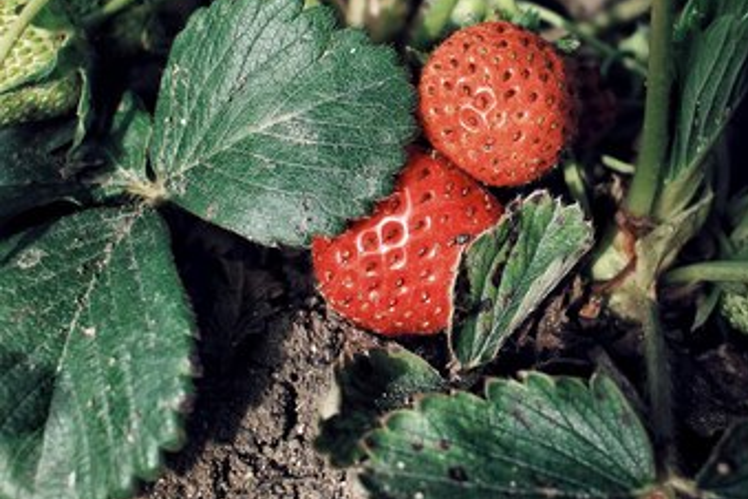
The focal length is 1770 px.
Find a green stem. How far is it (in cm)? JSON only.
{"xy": [660, 3], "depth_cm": 24.6}
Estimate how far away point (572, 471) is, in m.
0.249
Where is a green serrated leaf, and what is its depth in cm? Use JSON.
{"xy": [510, 464], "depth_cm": 24.9}
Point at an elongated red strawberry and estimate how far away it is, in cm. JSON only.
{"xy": [404, 250], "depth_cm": 27.3}
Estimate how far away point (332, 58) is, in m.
0.271
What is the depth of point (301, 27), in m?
0.272
